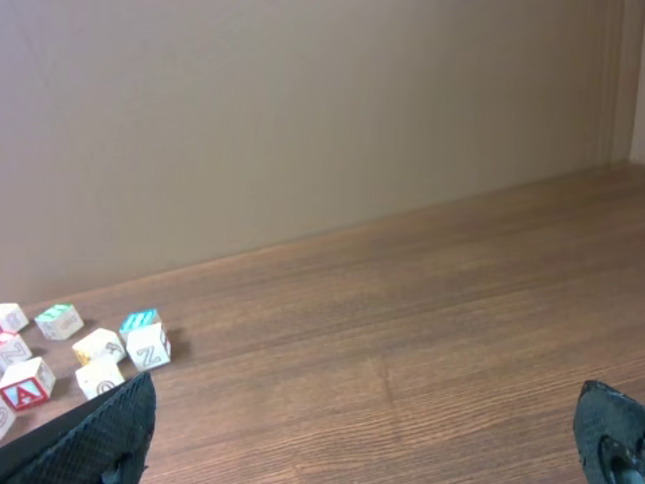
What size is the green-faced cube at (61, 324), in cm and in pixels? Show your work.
Real span ≈ 3.8 cm
Edges: (51, 308), (69, 336)
Apparent span = √((69 - 51)² + (336 - 308)²) = 33 px
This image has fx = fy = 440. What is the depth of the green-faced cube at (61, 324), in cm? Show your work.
Depth = focal length × real span / apparent span = 440 × 3.8 / 33 = 50.7 cm
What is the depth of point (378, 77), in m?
0.579
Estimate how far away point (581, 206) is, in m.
0.579
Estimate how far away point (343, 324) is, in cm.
43.1
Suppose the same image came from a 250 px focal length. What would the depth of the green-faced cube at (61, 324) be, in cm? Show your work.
Depth = focal length × real span / apparent span = 250 × 3.8 / 33 = 28.8 cm
